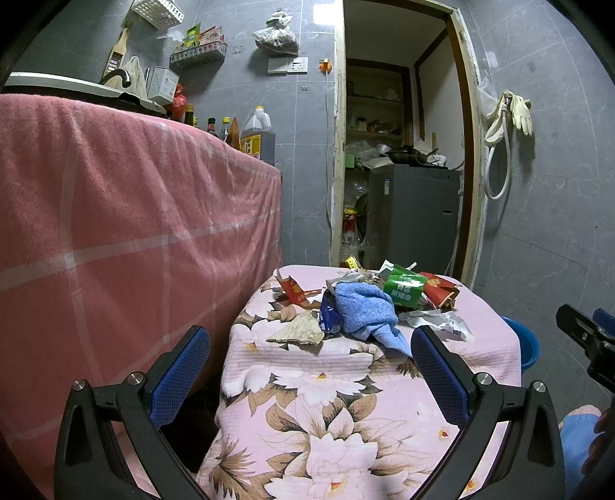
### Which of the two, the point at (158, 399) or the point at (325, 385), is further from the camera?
the point at (325, 385)

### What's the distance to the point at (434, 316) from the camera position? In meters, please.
around 0.304 meters

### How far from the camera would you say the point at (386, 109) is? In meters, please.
around 1.901 meters

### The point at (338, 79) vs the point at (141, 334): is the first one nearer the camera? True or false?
false

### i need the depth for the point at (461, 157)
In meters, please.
around 1.223 meters

